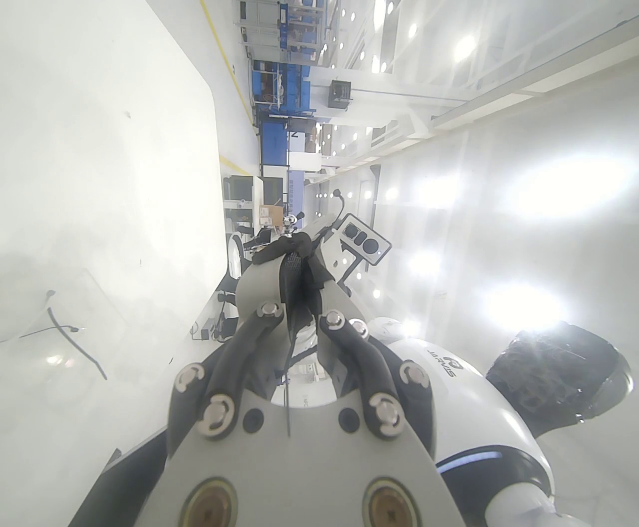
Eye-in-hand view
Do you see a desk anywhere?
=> yes
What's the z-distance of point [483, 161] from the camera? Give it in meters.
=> 3.79 meters
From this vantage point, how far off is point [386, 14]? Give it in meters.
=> 4.23 meters
